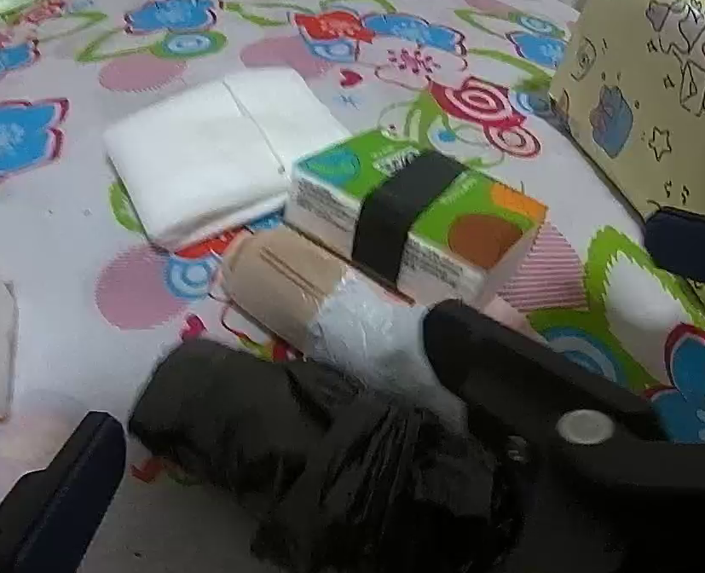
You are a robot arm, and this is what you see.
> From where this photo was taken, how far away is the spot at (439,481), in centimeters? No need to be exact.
About 10 cm.
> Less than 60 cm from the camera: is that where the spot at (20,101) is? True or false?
True.
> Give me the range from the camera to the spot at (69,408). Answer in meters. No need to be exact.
About 0.14 m.
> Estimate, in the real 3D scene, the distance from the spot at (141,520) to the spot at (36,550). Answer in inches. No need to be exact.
About 2 in.
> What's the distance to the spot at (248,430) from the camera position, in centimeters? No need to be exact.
About 11 cm.
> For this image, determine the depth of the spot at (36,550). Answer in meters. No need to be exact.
About 0.06 m.
